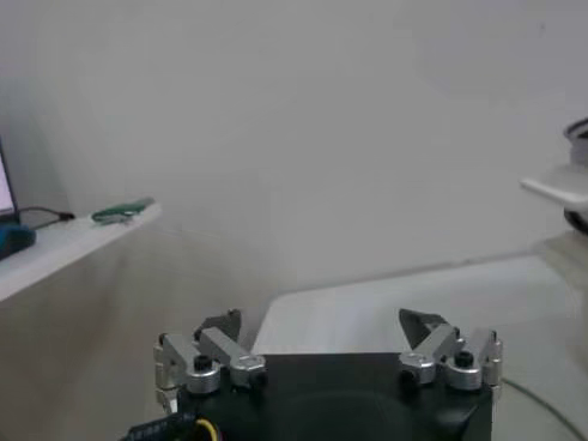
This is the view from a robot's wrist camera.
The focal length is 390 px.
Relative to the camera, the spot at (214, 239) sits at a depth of 69.0 cm.
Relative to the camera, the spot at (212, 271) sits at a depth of 70.7 cm.
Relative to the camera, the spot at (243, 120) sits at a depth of 62.9 cm.
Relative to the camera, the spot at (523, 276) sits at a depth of 54.8 cm.
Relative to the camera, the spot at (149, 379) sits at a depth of 79.1 cm.
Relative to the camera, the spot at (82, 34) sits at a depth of 63.8 cm.
